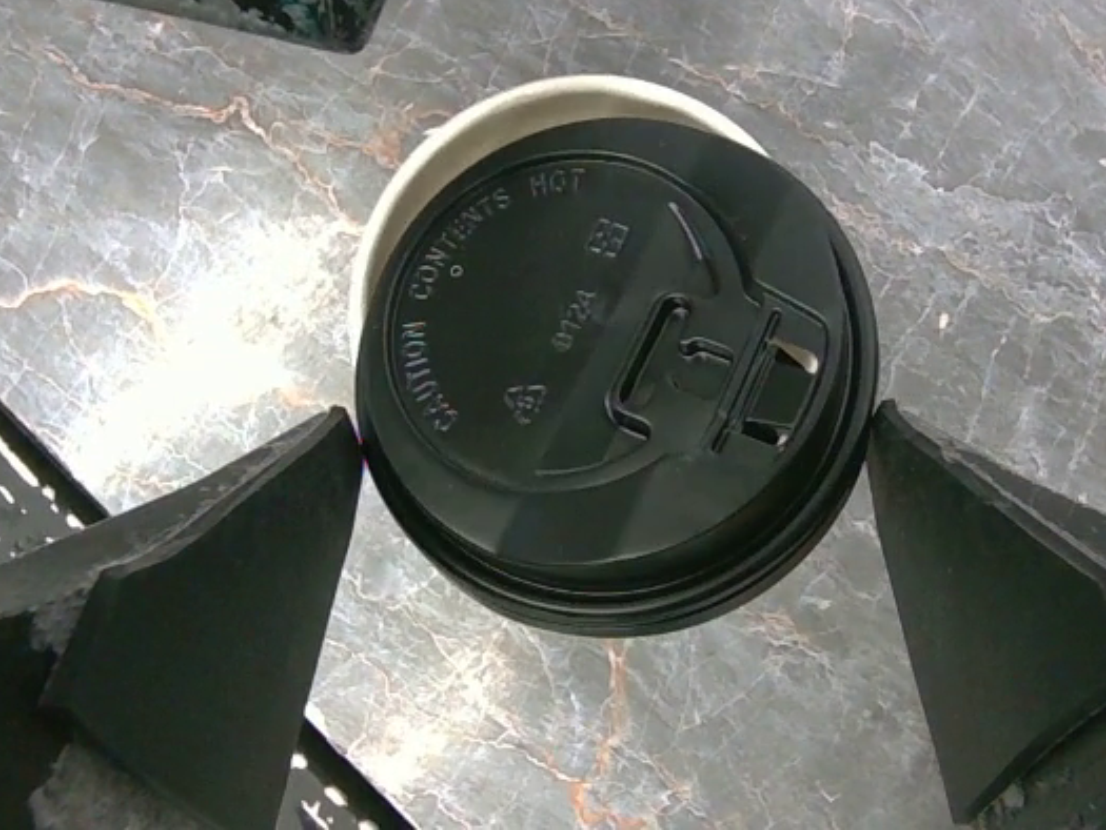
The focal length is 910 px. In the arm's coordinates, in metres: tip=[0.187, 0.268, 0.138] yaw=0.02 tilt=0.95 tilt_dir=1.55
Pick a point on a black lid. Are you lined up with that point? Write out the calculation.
Black lid: at (622, 350)
Going straight down, the gripper lands at: (611, 429)
Offset right in the image ≈ 0.001 m
Offset up in the image ≈ 0.012 m
Image right, in the arm's axes = (cos(yaw), sin(yaw)) = (cos(0.02), sin(0.02)) = (1.000, 0.020)
Image up, in the arm's axes = (-sin(yaw), cos(yaw)) = (-0.020, 1.000)
Move = offset right × image right + offset up × image up = 0.001 × (1.000, 0.020) + 0.012 × (-0.020, 1.000) = (0.001, 0.012) m
Goal = tip + move = (0.187, 0.268) + (0.001, 0.012) = (0.188, 0.280) m
Distance to move = √(0.001² + 0.012²) = 0.012 m
Lined up (within 0.02 m)? 0.012 < 0.02, so yes
